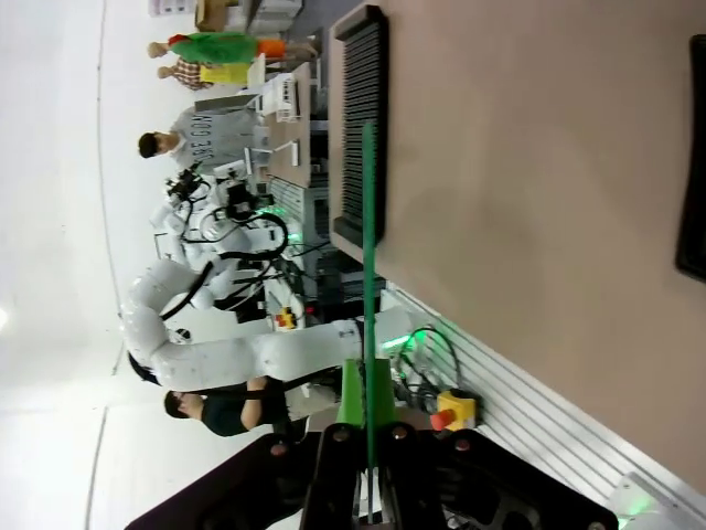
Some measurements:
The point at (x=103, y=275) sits 477.9 centimeters from the camera.
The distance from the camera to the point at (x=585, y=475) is 51.6 centimeters.
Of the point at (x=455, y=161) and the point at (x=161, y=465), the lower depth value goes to the point at (x=455, y=161).
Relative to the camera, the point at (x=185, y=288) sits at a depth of 98.6 centimeters.
